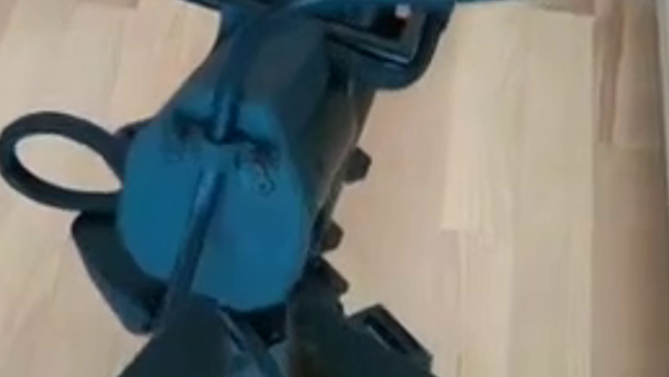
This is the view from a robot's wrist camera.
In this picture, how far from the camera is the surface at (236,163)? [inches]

9.3

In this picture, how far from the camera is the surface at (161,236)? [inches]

10.3

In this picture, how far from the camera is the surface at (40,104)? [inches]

22.9

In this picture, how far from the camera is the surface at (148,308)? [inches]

11.9

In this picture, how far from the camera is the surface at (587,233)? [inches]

22.7

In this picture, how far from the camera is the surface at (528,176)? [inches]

23.3

